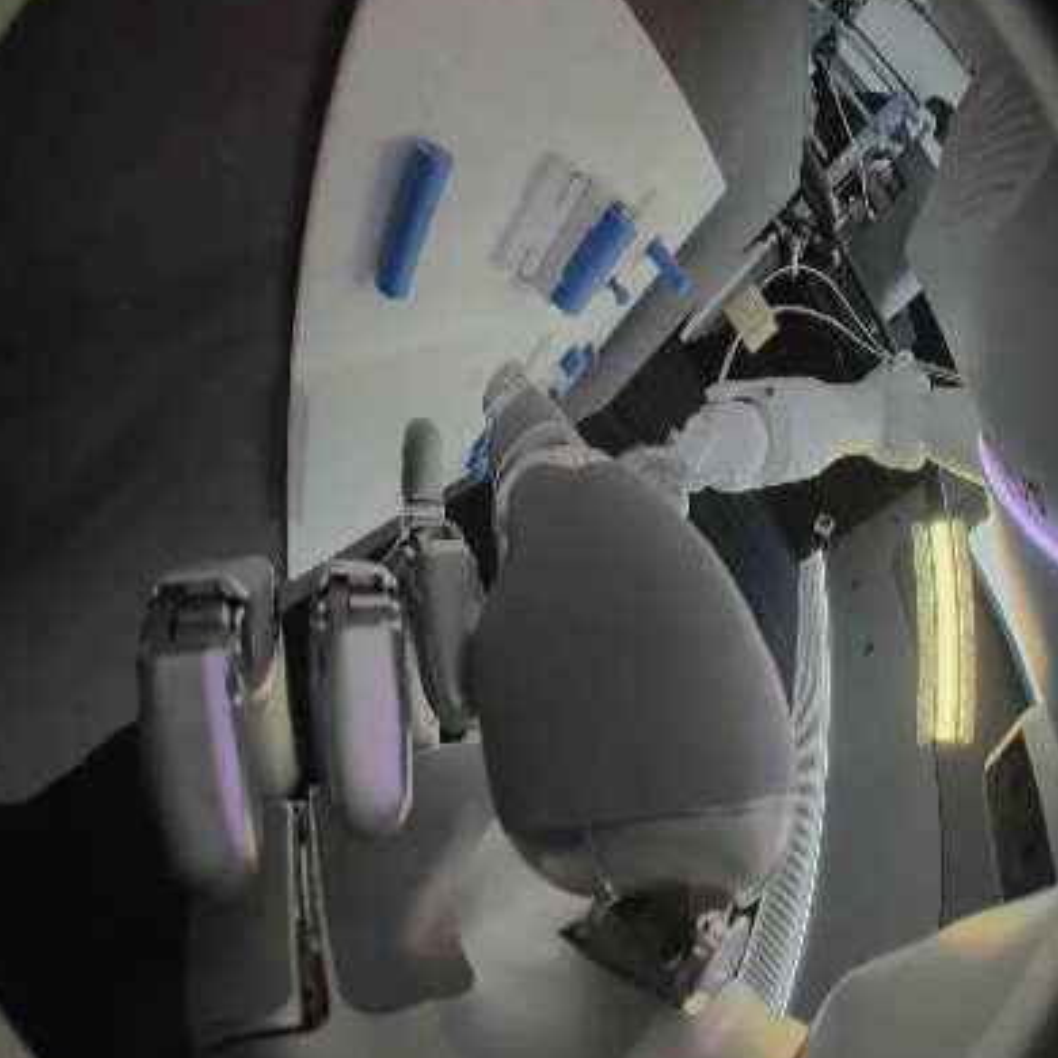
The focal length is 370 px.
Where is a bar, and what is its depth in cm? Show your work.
Position in the image: (416, 212)
Endpoints: (385, 294), (433, 145)
Size in pixels = sqrt((433 - 385)**2 + (294 - 145)**2) = 157 px
Physical size ~ 4.9 cm
Distance = focal length * physical size / size in pixels = 370 * 4.9 / 157 = 11.5 cm
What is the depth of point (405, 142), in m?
0.097
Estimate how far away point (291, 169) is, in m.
0.082
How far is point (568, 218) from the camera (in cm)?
16.4
